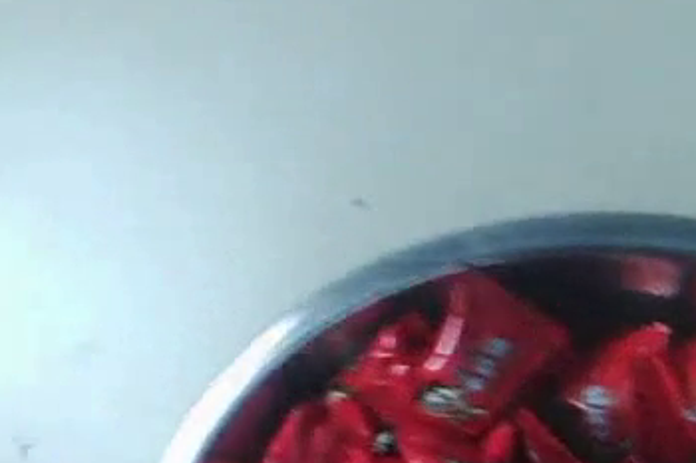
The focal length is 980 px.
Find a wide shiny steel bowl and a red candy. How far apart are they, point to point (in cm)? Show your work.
Wide shiny steel bowl: pixel (561, 259), depth ≈ 21.5 cm
Red candy: pixel (496, 342), depth ≈ 22.0 cm
Difference across the image ≈ 2.2 cm
Depth difference = 22.0 - 21.5 = 0.5 cm
Straight-line distance = √(difference across the image² + depth difference²) = √(2.2² + 0.5²) = 2.3 cm
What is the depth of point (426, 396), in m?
0.223
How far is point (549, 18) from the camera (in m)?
0.243
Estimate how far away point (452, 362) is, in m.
0.220
